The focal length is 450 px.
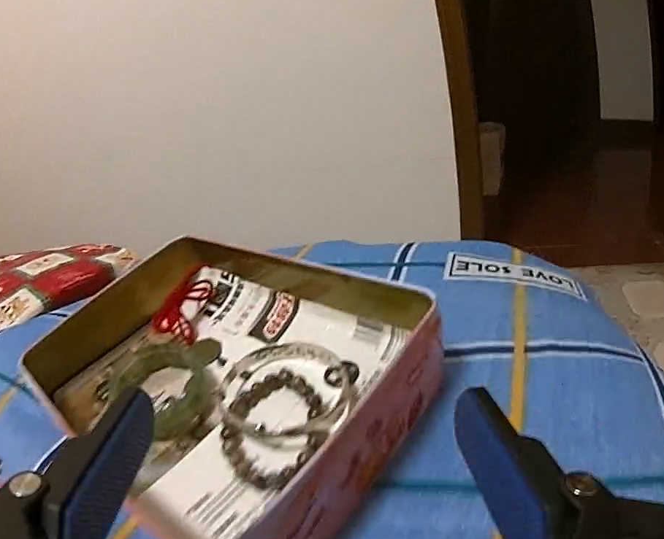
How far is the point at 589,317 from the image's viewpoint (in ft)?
0.73

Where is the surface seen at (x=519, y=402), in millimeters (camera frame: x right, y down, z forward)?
(85, 60, 184)

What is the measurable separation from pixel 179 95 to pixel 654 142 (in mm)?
2813

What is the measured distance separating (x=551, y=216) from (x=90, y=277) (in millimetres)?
1648

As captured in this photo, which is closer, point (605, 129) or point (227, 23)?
point (227, 23)

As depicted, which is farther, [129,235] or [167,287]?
[129,235]

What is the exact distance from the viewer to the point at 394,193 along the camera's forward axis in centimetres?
127.8

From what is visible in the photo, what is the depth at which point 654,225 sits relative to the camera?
1.43m

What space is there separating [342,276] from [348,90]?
3.399 ft

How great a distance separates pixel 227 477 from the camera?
0.601 feet

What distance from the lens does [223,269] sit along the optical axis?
0.30 m

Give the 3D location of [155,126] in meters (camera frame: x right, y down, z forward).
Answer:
(-0.547, -0.452, 1.274)

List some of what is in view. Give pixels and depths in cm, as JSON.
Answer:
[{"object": "rectangular pink metal tin", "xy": [386, 404], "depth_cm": 16.7}]

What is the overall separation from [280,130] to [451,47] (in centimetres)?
53.4

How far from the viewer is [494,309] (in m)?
0.24

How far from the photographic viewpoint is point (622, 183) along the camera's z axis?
71.91 inches

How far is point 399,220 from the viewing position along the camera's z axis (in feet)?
4.33

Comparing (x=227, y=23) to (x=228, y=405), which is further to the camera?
(x=227, y=23)
